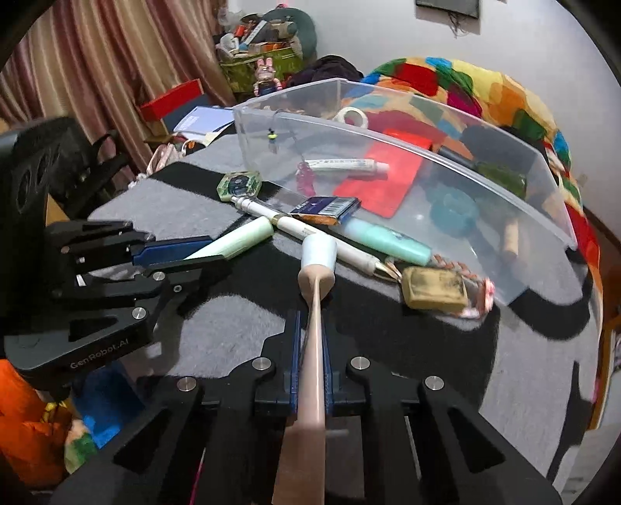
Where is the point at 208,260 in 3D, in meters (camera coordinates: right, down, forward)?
(-0.057, 0.002, 0.134)

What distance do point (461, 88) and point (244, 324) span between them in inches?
34.50

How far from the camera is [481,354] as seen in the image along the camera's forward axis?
105 mm

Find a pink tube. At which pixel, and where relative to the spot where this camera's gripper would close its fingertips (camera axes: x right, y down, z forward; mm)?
[313,334], offset (3, -5, -32)

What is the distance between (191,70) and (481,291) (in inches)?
78.08

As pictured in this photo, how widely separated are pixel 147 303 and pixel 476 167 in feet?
0.874

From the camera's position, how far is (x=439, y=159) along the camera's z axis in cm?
10.0

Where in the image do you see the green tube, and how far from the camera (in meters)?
[237,241], 0.153 meters

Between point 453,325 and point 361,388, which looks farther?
point 453,325

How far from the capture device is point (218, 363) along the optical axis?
11.3cm

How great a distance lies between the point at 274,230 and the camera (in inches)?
6.85

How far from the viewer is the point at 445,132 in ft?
0.654

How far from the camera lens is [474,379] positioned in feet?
0.317

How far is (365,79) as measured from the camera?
2.047 feet

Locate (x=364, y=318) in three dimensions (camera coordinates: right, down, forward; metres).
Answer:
(0.033, 0.033, 0.127)

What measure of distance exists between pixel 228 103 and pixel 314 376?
201.1 centimetres

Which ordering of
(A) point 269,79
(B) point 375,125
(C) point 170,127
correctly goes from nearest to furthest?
1. (B) point 375,125
2. (C) point 170,127
3. (A) point 269,79

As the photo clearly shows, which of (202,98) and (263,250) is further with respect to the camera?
(202,98)

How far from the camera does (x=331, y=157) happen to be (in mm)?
147
